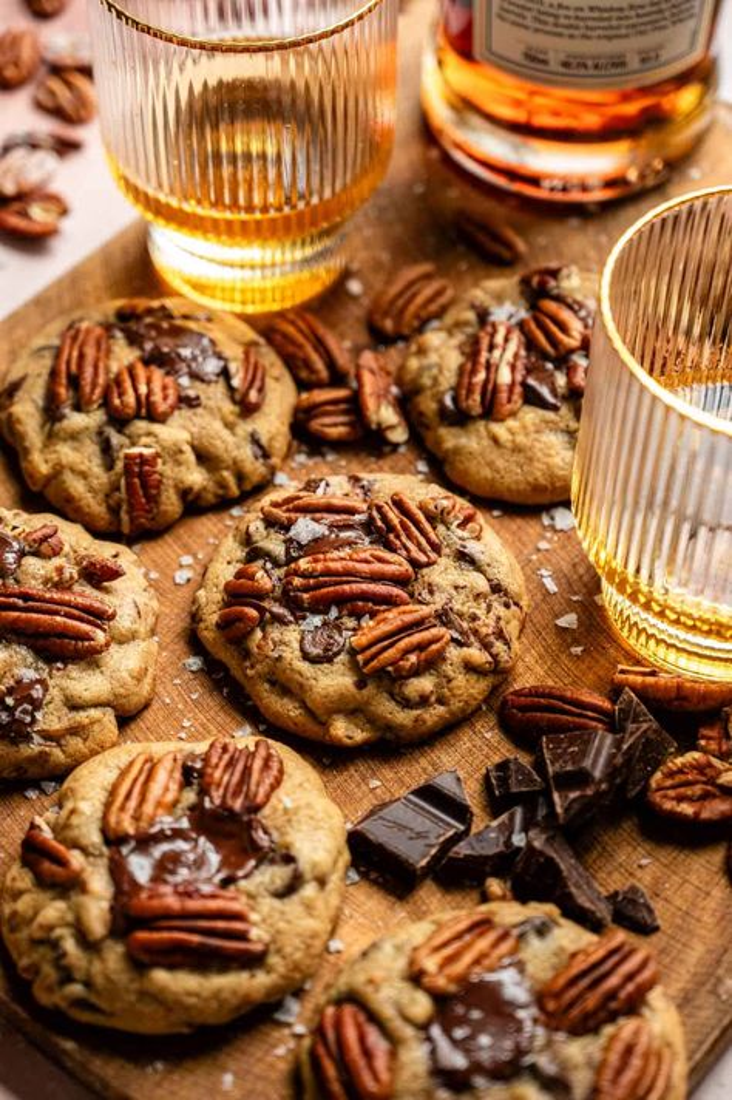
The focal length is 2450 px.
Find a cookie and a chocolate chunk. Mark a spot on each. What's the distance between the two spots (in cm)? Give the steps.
Cookie: at (363, 607), depth ≈ 57.2 cm
Chocolate chunk: at (484, 1029), depth ≈ 50.5 cm
Gap in the image plane ≈ 8.9 cm
Depth gap = 57.2 − 50.5 = 6.7 cm
Distance = √(gap in the image plane² + depth gap²) = √(8.9² + 6.7²) = 11.1 cm
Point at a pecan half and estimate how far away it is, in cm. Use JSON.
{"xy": [190, 929], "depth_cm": 51.6}
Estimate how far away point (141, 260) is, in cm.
67.6
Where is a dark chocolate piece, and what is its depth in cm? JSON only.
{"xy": [411, 831], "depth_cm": 54.8}
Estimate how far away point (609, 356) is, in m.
0.540
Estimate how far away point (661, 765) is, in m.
0.562
